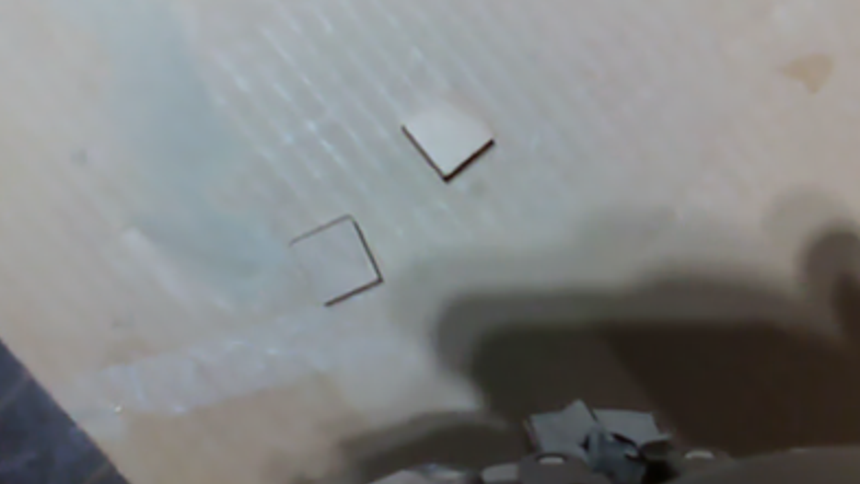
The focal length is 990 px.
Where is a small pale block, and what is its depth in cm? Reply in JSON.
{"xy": [329, 248], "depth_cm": 29.8}
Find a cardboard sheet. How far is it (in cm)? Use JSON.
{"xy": [758, 16], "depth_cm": 30.9}
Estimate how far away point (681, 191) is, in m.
0.308
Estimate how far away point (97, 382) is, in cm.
29.8
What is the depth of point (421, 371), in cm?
30.4
